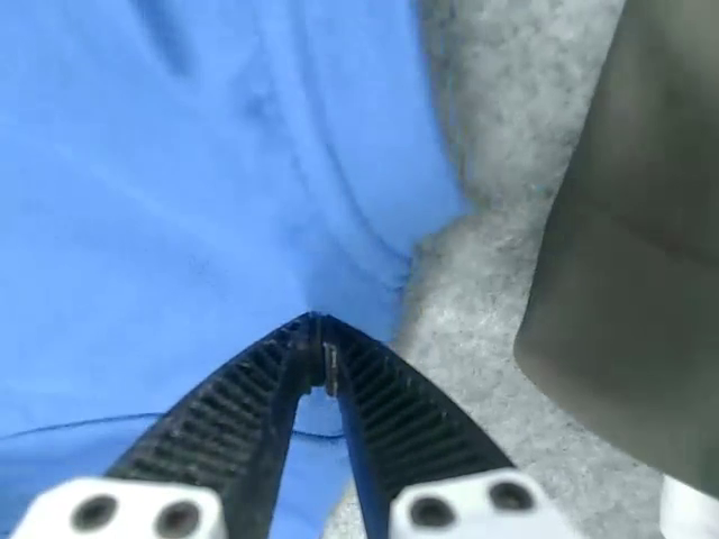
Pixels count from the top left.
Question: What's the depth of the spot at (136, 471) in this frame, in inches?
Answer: I'd estimate 3.3 inches.

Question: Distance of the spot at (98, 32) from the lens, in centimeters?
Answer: 9.6 centimeters.

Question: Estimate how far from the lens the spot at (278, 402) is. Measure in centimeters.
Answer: Somewhere near 10.3 centimeters.

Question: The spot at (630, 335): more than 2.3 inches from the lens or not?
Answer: Yes

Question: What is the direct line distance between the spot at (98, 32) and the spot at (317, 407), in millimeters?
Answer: Close to 100 millimeters.

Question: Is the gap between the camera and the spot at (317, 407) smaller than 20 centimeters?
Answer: Yes

